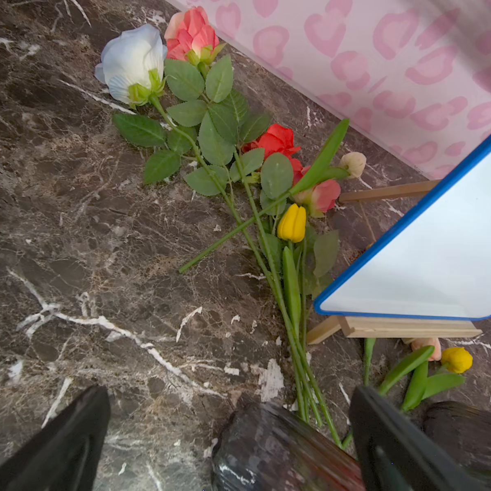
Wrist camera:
- Based on this wrist cam shot, is the pink bloom at column 190, row 33 left of where the TCP is now? True or false?
- true
- Based on this wrist cam shot, is the yellow tulip at column 291, row 230 left of where the TCP is now? True or false?
- false
- How far in the gripper's pointing direction does the yellow tulip at column 291, row 230 lie beyond the fingertips in inches? Round it. Use a full sentence.
- The yellow tulip at column 291, row 230 lies ahead of the gripper tips, along the gripper axis, by 10 in.
- how much further forward from fingertips to the pink bloom at column 190, row 33
Use inches. Round it. Use a full sentence.
- The approach depth from the fingertips to the pink bloom at column 190, row 33 is about 14 in.
